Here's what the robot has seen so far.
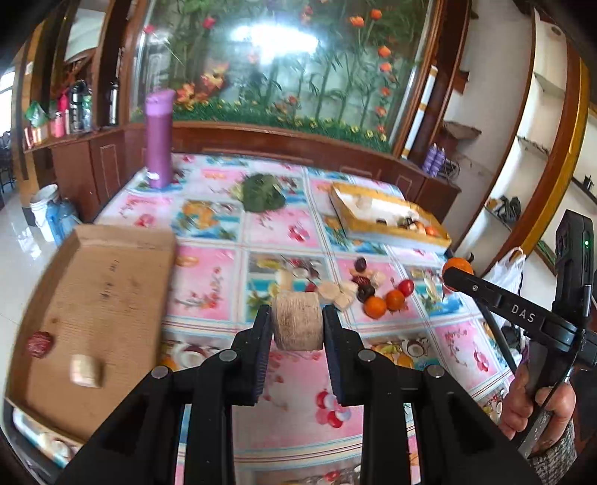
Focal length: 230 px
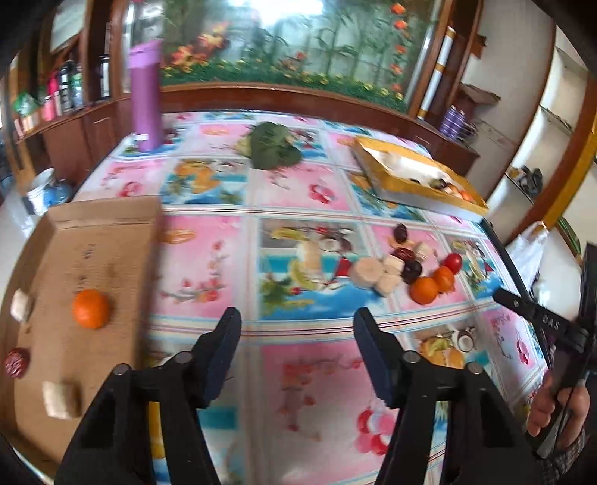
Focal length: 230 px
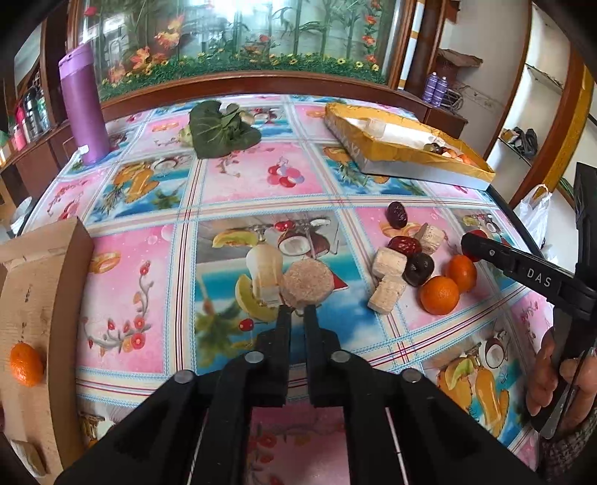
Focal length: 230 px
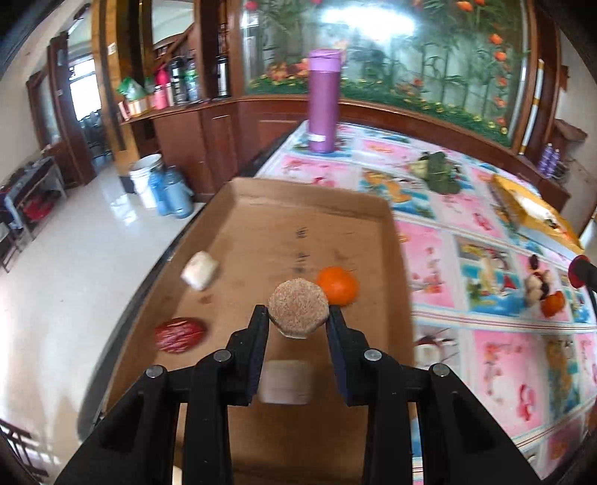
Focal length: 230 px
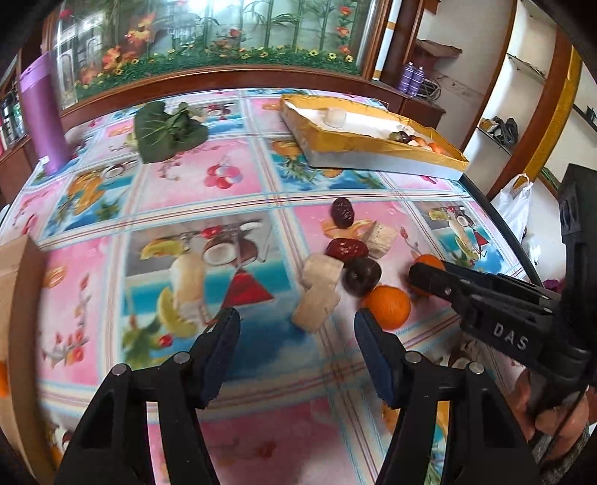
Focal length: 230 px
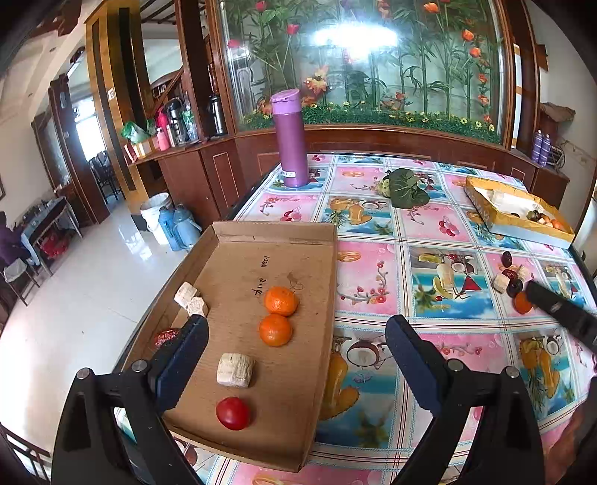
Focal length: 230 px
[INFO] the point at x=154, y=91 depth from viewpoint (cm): 144.1
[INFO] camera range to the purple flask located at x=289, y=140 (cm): 45.0
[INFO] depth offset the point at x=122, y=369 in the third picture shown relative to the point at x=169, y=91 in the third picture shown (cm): -68.1
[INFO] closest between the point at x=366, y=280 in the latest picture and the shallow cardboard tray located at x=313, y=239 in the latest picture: point at x=366, y=280 in the latest picture
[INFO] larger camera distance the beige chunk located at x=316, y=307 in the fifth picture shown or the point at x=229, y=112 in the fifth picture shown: point at x=229, y=112 in the fifth picture shown
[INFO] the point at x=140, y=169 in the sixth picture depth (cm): 155.7
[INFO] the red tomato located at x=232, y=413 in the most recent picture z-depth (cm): 15.2
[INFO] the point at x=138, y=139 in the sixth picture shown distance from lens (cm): 133.0
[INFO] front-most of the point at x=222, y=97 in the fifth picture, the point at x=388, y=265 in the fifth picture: point at x=388, y=265 in the fifth picture
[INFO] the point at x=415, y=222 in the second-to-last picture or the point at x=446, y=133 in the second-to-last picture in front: point at x=415, y=222 in the second-to-last picture
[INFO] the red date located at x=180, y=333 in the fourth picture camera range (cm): 15.6
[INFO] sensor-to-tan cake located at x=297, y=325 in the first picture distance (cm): 10.4
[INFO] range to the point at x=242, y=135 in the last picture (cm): 130.0
